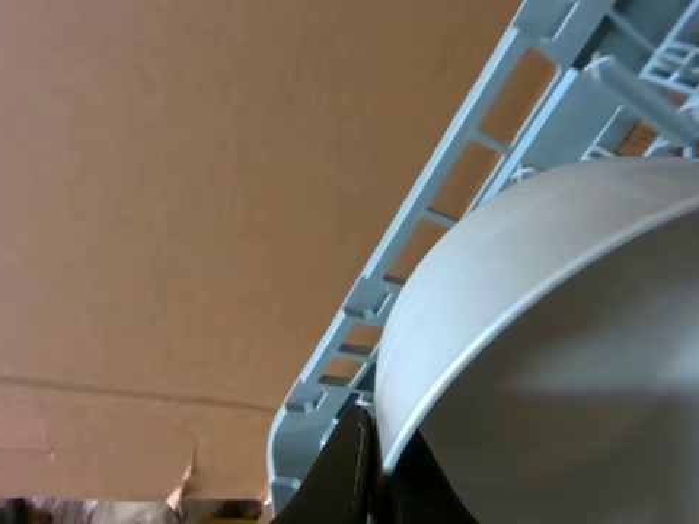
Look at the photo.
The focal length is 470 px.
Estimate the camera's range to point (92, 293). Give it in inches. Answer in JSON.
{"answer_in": 14.1}
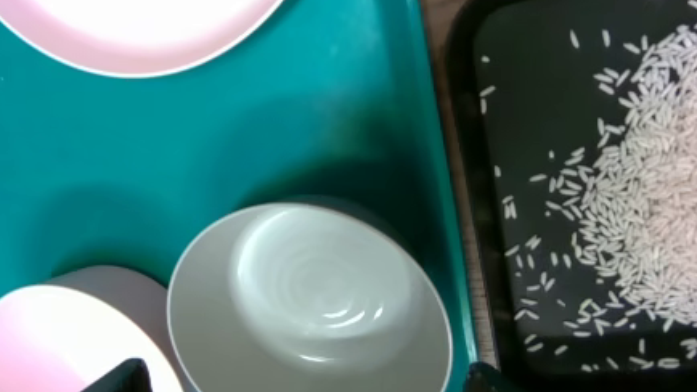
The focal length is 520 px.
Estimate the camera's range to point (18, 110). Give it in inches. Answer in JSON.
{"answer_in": 10.1}
